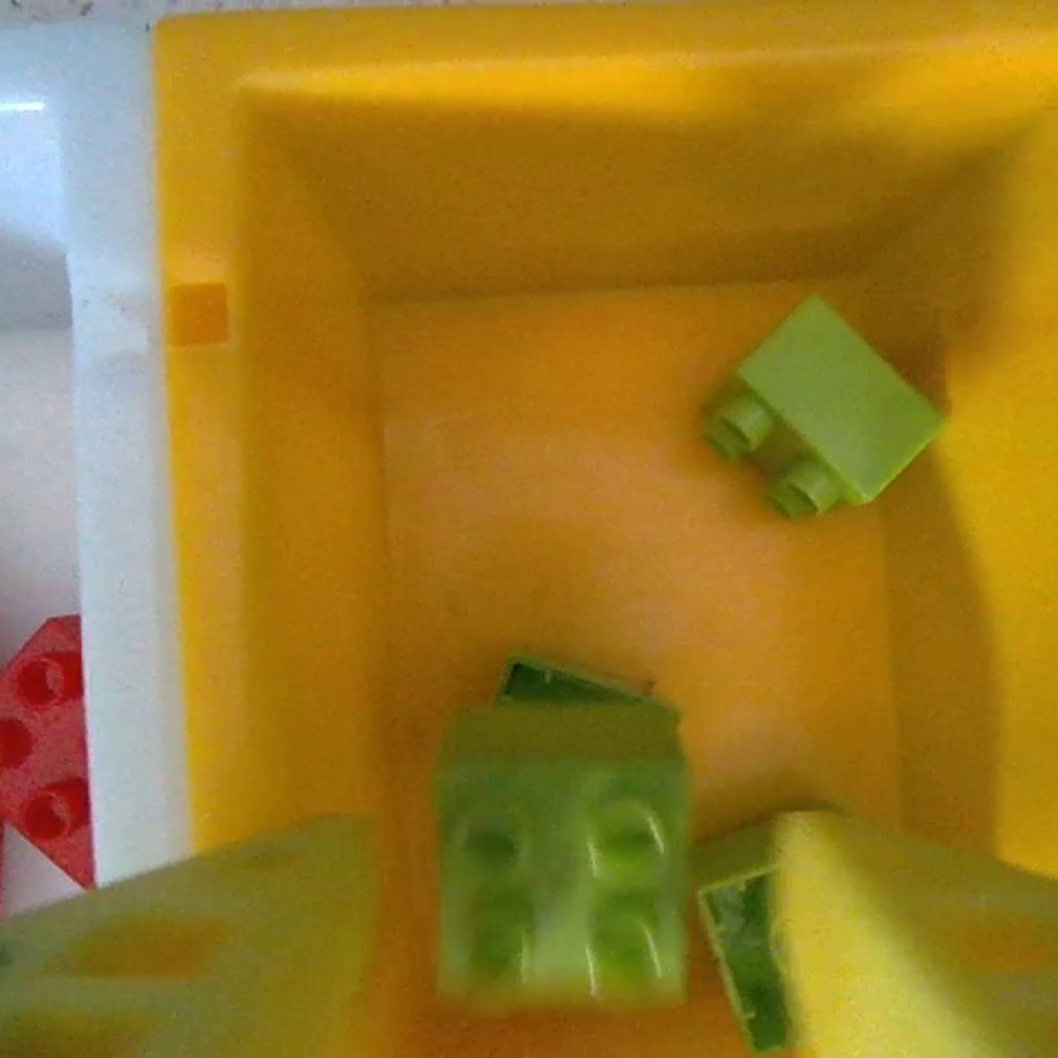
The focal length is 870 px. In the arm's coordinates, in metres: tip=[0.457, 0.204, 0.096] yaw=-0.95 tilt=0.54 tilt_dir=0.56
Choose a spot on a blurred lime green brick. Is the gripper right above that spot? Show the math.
Blurred lime green brick: pixel (560, 851)
Where the gripper would land: (568, 811)
Gap right in the picture ≈ -0.001 m
Gap up in the picture ≈ -0.005 m
Picture right, in the arm's axes = (cos(yaw), sin(yaw)) = (cos(-0.95), sin(-0.95)) = (0.582, -0.813)
Picture up, in the arm's axes = (-sin(yaw), cos(yaw)) = (0.813, 0.582)
Move = gap right * picture right + gap up * picture up = -0.001 * (0.582, -0.813) + (-0.005) * (0.813, 0.582) = (-0.005, -0.002) m
Target = tip + move = (0.457, 0.204) + (-0.005, -0.002) = (0.452, 0.202) m
Distance to move = sqrt((-0.005)^2 + (-0.002)^2) = 0.005 m
Lined up (within 0.02 m)? 0.005 < 0.02, so yes
